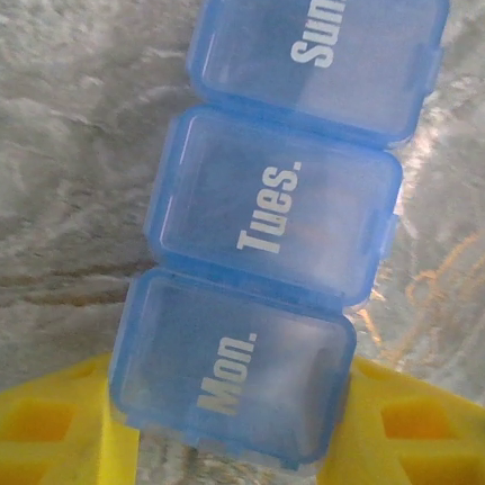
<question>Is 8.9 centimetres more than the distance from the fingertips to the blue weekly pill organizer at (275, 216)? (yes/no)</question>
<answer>yes</answer>
